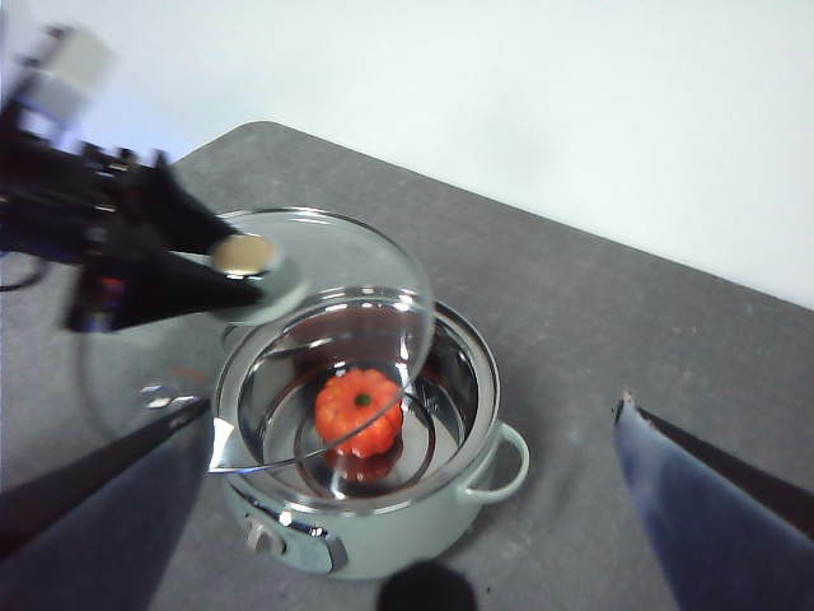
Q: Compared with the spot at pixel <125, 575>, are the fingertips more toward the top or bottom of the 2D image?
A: top
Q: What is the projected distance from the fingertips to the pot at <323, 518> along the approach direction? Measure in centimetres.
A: 21 centimetres
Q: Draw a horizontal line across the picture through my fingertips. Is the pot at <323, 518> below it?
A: yes
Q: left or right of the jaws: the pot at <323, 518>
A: left
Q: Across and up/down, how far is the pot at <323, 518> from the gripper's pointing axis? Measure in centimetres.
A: left: 7 centimetres; down: 22 centimetres
